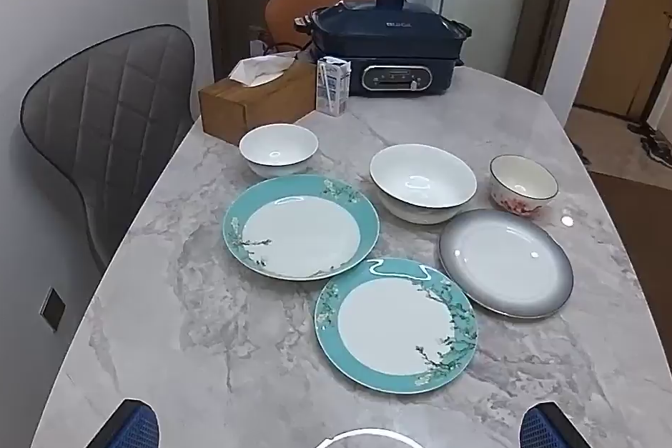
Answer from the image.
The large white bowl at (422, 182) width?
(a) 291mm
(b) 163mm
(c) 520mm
b
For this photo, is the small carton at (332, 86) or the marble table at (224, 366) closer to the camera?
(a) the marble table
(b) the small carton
a
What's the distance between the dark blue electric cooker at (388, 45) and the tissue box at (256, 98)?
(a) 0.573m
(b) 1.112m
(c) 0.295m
c
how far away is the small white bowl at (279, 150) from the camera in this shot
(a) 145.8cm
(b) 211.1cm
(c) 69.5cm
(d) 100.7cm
c
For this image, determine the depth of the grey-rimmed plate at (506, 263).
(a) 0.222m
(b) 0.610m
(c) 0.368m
b
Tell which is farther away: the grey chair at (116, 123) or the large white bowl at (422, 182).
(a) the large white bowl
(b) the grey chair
b
